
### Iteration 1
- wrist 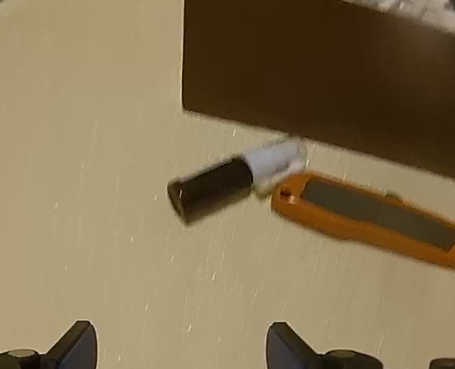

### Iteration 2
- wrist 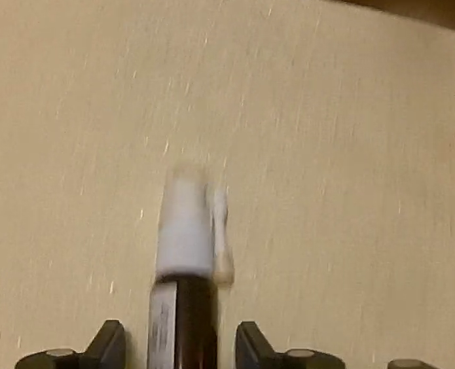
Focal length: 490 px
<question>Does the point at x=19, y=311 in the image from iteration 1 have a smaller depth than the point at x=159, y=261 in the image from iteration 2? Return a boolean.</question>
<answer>False</answer>
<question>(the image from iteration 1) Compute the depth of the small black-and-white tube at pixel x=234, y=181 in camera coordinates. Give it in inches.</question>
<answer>11.4 in</answer>
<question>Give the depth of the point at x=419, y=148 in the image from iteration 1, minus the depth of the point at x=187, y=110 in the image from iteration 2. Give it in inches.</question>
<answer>3.7 in</answer>
